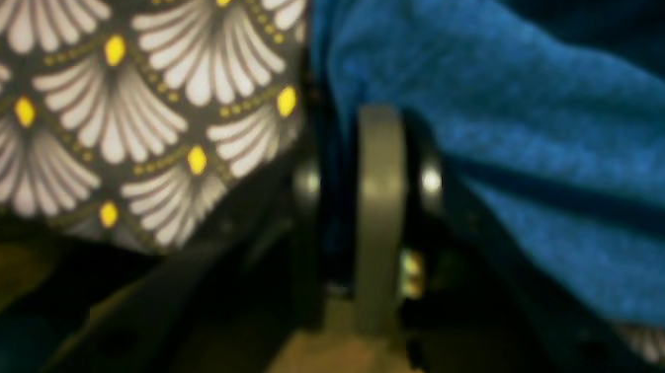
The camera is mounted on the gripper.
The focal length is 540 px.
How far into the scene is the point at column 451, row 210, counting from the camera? The point at column 451, row 210 is at a depth of 89 mm.
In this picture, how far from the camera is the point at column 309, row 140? From where the picture was taken, the point at column 309, row 140 is about 105 mm away.
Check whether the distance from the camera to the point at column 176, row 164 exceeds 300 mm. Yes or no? No.
